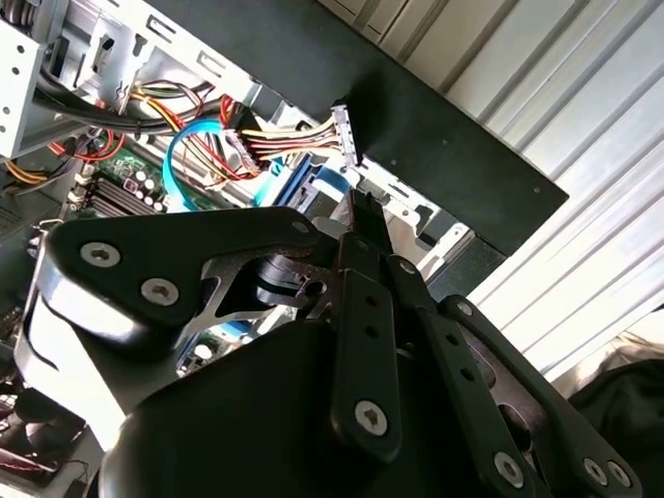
> Tell me the distance from the camera to the spot at pixel (579, 114). Measure in m. Answer in JSON.
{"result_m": 0.32}
> Please tell me the depth of the spot at pixel (217, 309) as seen from the camera. Measure in m. Answer in JSON.
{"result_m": 0.11}
> Is the spot at pixel (527, 419) nearer to the camera than the spot at pixel (472, 271), or the other way round? Answer in JSON.
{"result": "spot at pixel (527, 419)"}
